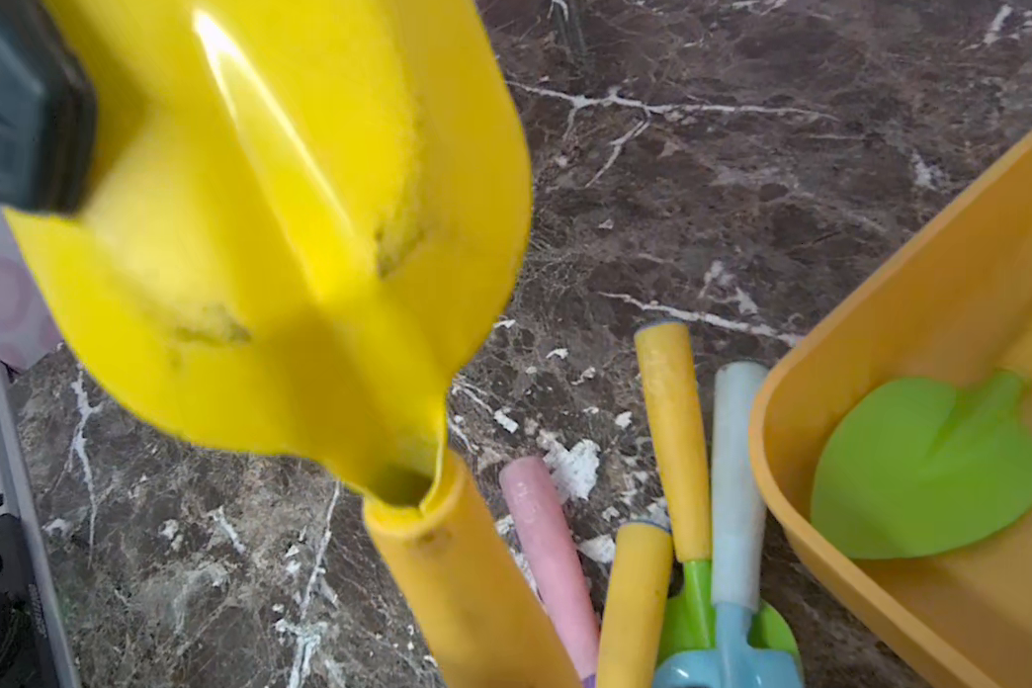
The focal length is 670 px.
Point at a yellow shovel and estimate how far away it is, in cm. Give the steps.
Pixel: (277, 274)
Opposite edges: (76, 351), (527, 231)
Size in the image = sqrt((527 - 76)^2 + (351 - 231)^2) = 467 px
True size ≈ 5.9 cm
Depth = focal length * true size / size in the image = 670 * 5.9 / 467 = 8.5 cm
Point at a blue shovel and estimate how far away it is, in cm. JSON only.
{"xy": [744, 673], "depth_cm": 24.7}
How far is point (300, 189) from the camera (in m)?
0.08
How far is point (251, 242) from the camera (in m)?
0.08
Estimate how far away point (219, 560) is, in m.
0.40
